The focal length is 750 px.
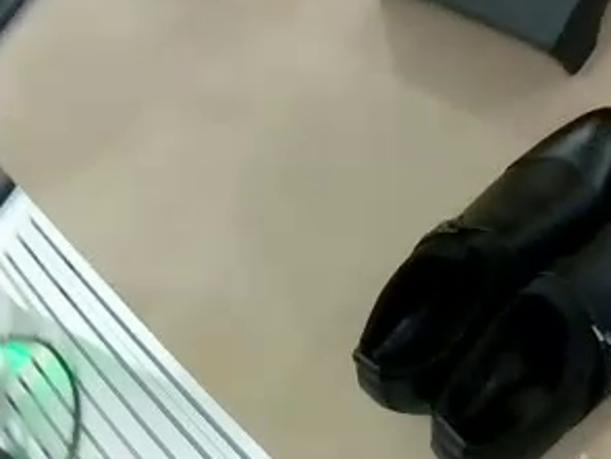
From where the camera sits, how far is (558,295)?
420 millimetres

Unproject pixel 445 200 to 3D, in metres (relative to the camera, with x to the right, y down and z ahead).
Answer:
(0.110, -0.023, 0.584)

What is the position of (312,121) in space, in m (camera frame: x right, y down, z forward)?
(0.006, -0.097, 0.670)

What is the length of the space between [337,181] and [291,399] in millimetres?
186

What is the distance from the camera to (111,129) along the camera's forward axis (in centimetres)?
78.2

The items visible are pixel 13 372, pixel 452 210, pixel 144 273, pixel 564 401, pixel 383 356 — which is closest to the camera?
pixel 564 401

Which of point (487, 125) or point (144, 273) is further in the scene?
point (144, 273)

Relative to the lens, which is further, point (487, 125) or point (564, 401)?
point (487, 125)

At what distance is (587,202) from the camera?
19.31 inches

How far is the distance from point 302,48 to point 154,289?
0.266 meters

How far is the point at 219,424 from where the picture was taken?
2.484ft

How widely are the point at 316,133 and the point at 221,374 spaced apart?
0.225 m

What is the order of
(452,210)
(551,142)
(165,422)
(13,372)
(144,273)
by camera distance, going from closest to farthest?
(551,142), (452,210), (144,273), (165,422), (13,372)

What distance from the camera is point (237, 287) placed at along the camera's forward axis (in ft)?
2.083

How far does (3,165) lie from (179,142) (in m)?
0.264

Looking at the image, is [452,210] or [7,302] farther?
[7,302]

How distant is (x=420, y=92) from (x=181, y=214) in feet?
0.800

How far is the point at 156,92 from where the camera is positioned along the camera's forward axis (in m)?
0.772

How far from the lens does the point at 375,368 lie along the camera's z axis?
465mm

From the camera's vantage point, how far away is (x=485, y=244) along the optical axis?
46.1cm

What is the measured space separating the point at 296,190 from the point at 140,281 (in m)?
0.169

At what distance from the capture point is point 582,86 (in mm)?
571

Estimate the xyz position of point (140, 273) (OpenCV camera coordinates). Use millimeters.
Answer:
(-153, 39, 687)
